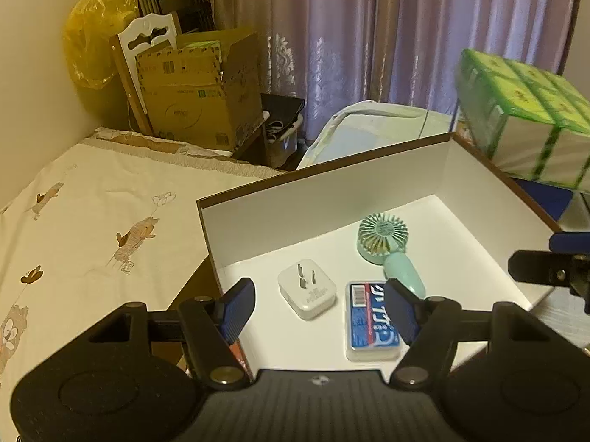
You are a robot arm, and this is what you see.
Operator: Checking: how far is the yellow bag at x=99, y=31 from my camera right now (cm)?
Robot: Approx. 86.3 centimeters.
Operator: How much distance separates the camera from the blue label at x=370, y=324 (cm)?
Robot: Approx. 30.2 centimeters.
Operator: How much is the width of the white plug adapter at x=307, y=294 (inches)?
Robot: Approx. 2.1 inches.
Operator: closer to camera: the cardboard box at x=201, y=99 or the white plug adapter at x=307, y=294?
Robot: The white plug adapter.
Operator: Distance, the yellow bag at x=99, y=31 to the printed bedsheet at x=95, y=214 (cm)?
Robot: Approx. 71.6 centimeters.
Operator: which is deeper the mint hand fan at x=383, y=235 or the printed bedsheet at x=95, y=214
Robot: The printed bedsheet.
